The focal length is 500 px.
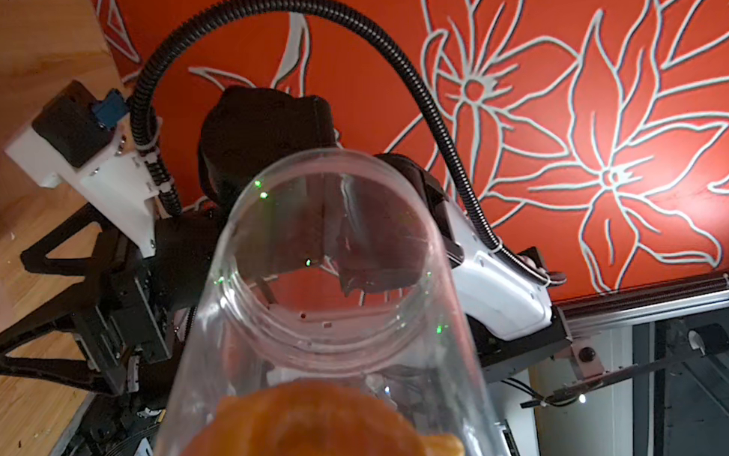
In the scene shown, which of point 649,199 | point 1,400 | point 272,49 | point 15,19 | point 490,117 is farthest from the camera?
point 649,199

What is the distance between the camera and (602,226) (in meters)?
0.834

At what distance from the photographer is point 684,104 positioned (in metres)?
0.762

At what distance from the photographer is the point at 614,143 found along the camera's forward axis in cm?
78.2

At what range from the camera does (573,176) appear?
31.53 inches

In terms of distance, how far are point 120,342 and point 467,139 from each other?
1.956 ft

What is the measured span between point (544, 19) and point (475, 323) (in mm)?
435

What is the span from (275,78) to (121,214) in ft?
1.549

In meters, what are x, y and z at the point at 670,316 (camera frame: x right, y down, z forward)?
(0.498, 0.139, 0.876)

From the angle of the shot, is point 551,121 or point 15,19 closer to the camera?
point 15,19

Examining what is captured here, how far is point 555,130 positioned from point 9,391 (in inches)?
28.68

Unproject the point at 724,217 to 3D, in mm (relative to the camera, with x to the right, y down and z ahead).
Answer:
(550, -13, 832)

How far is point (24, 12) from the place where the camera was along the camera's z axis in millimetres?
462

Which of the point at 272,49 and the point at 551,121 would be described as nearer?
the point at 272,49

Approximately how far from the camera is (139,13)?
2.247 feet

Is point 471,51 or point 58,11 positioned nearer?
point 58,11

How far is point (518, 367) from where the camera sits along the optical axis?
51.0 cm

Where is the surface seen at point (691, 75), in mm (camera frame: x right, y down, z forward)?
(446, -195, 746)

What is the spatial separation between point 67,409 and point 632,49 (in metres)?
0.789

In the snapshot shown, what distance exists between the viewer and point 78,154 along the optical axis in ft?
0.897

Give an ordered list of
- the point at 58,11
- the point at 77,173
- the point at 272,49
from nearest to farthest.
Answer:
the point at 77,173
the point at 58,11
the point at 272,49

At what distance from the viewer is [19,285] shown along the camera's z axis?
379mm

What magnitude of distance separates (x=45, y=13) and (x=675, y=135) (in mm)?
829
